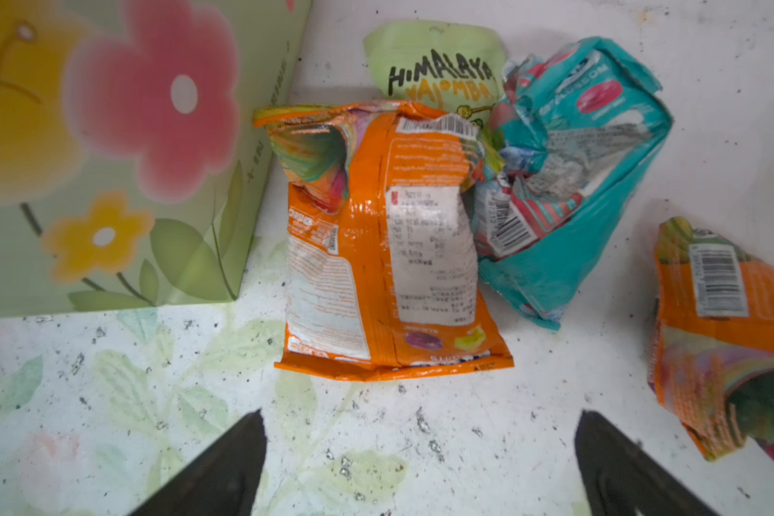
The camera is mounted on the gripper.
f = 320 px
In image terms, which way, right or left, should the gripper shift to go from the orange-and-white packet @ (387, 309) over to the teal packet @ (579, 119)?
Right.

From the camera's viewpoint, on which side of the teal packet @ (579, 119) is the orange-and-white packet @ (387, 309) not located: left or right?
Right.

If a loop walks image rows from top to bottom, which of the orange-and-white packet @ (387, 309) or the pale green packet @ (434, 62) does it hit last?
The orange-and-white packet.

